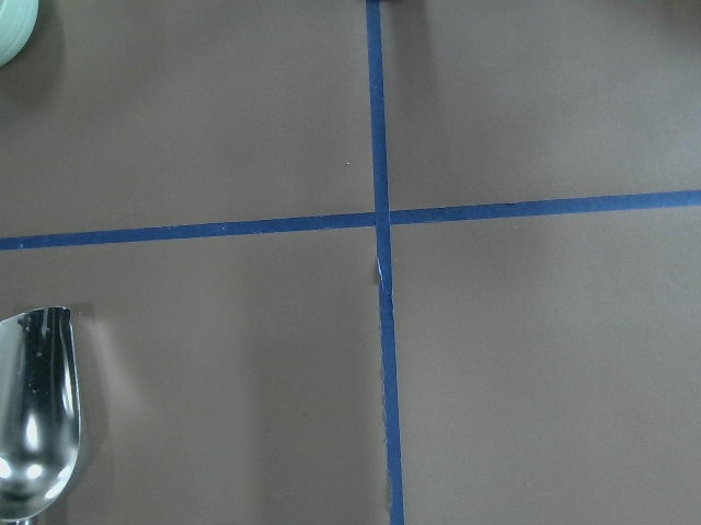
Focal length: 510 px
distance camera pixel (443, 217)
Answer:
About 14.0 in
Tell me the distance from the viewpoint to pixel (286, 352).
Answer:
About 14.6 in
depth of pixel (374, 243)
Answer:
About 14.3 in
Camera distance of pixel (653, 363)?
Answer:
About 13.2 in
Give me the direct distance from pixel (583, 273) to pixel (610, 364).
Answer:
About 2.5 in
